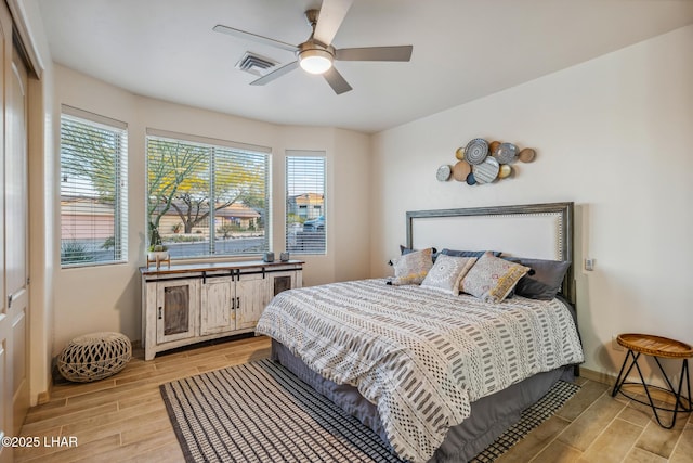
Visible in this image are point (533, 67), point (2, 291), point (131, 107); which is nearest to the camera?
point (2, 291)

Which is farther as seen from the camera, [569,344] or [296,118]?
[296,118]

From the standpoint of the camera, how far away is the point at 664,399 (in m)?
2.46

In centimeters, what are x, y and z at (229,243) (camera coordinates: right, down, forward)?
(-155, 16, 436)

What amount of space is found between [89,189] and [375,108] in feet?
10.4

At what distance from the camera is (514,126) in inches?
134

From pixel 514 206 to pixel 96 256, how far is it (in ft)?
13.9

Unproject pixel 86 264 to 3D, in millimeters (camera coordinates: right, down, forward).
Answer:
(-2548, 318, 3236)

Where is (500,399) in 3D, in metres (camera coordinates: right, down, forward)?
(0.97, 1.06, 2.08)

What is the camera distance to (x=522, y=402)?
7.44 ft

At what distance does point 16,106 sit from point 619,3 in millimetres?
3787

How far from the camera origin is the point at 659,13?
2.25m

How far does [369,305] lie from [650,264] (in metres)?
2.20

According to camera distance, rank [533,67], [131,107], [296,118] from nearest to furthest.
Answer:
[533,67]
[131,107]
[296,118]

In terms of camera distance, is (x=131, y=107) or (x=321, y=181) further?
(x=321, y=181)

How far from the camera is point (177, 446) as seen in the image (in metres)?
1.99

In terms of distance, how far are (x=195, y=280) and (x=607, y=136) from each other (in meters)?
4.11

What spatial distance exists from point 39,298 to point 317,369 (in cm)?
206

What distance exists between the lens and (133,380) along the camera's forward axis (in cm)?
288

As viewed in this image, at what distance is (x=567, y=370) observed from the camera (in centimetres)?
281

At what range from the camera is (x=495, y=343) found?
6.87 feet

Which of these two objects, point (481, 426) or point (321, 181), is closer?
point (481, 426)

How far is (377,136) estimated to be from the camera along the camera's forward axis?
5.09 m
